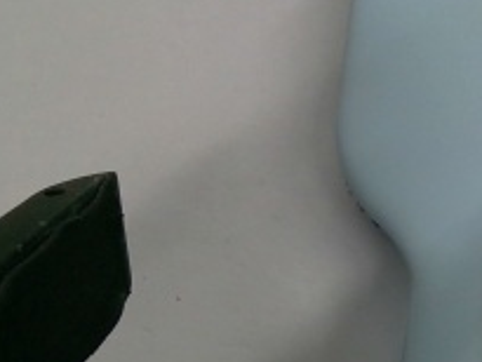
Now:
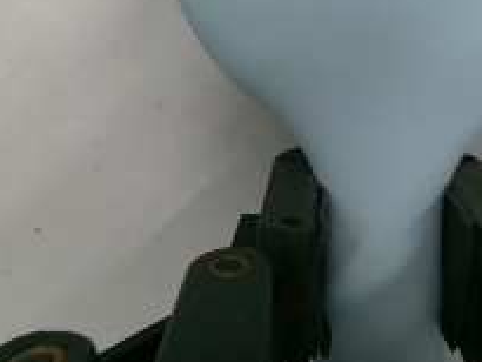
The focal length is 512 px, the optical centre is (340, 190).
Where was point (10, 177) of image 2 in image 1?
[164, 261]
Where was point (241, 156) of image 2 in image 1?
[330, 258]
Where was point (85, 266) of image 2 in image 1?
[209, 331]
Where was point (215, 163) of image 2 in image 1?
[312, 262]
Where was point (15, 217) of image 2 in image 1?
[163, 290]
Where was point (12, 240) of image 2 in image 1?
[158, 308]
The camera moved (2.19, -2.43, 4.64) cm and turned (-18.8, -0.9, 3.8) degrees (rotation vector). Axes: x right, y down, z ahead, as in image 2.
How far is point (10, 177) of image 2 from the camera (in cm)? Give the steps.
Same point in image 1: (164, 261)
Lens distortion: small
Corrected for the turn = (164, 261) rotated by (18.8, 0.9, -3.8) degrees = (172, 103)
Parallax in x = 172 - 10 = 162 px
Pixels from centre = 172 - 340 = -168 px
Depth = (focal length * move right - pixels from centre * move ahead) / parallax = (512 * 2.19 - (-168) * 4.64) / 162 = (1121.28 - (-779.52)) / 162 = 1900.8 / 162 = 11.7 cm
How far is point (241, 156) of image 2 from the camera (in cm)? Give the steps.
Same point in image 1: (330, 258)
Lens distortion: small
Corrected for the turn = (330, 258) rotated by (18.8, 0.9, -3.8) degrees = (337, 89)
Parallax in x = 337 - 241 = 96 px
Pixels from centre = 337 - 340 = -3 px
Depth = (focal length * move right - pixels from centre * move ahead) / parallax = (512 * 2.19 - (-3) * 4.64) / 96 = (1121.28 - (-13.92)) / 96 = 1135.2 / 96 = 11.8 cm
